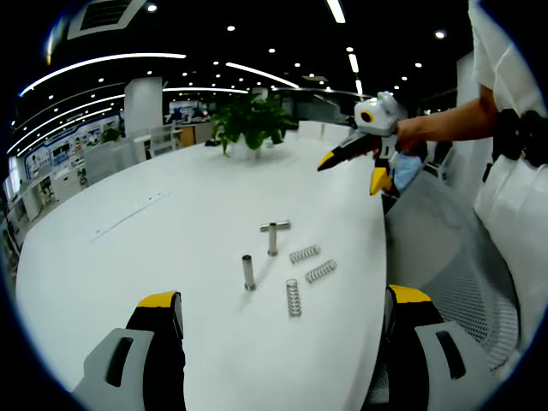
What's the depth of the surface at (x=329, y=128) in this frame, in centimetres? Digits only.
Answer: 149.2
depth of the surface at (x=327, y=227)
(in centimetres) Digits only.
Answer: 37.0
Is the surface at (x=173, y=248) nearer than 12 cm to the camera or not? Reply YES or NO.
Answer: NO
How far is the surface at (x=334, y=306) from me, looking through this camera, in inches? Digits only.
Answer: 8.3
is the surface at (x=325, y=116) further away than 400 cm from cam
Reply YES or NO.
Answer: YES
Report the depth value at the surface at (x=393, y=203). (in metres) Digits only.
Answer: 0.998
